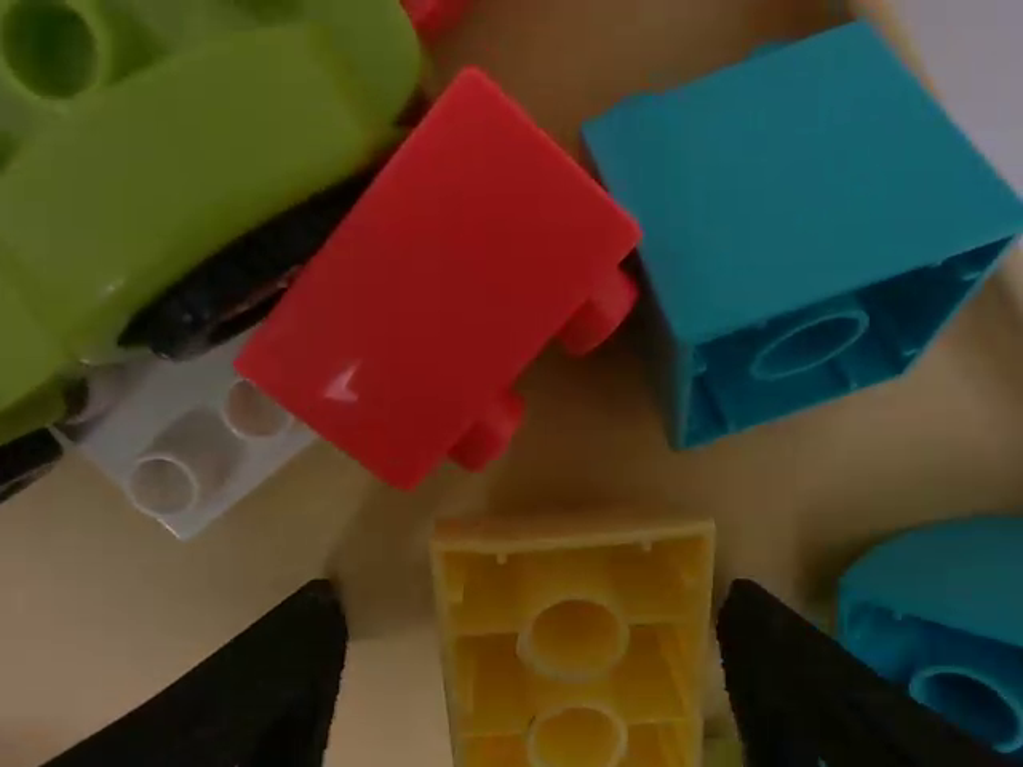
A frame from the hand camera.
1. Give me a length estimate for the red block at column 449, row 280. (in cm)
3.2 cm.
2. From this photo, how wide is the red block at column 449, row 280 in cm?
1.9 cm.
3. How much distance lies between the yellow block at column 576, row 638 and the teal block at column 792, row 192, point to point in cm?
5.7 cm.
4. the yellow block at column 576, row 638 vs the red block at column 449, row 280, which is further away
The yellow block.
